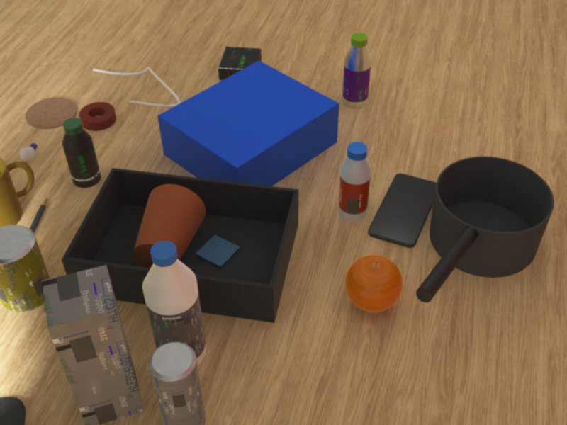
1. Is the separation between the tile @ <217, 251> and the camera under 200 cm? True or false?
true
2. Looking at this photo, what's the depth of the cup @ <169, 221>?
~103.7 cm
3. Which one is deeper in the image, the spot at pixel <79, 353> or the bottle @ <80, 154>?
the bottle @ <80, 154>
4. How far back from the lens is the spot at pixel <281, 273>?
~101.3 cm
